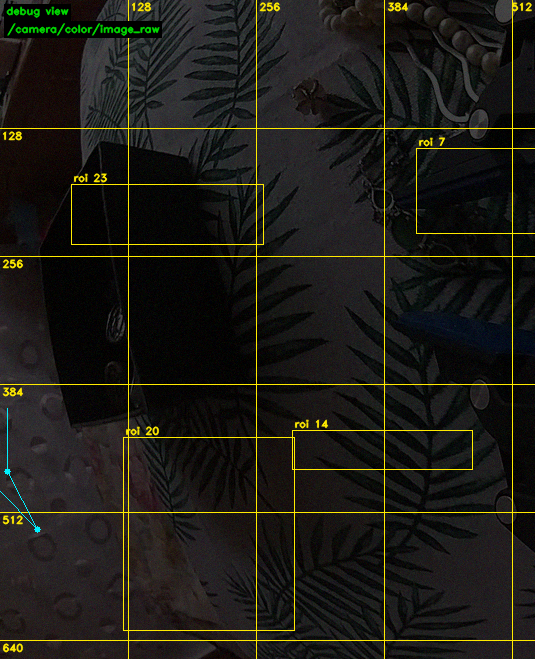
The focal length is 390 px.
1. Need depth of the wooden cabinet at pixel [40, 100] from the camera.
It's about 1.142 m away.
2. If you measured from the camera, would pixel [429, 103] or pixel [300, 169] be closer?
Looks like pixel [429, 103].
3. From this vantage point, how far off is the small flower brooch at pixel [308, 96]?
Looks like 0.133 m.
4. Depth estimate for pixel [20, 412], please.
I'd say 1.658 m.
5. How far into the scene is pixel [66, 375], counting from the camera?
Approximately 0.237 m.
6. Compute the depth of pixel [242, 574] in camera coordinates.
Pixel [242, 574] sits about 0.227 m away.
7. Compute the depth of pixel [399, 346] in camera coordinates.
I'd estimate 0.133 m.
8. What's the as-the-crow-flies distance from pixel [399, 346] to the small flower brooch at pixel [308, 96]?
It comes to 0.103 m.
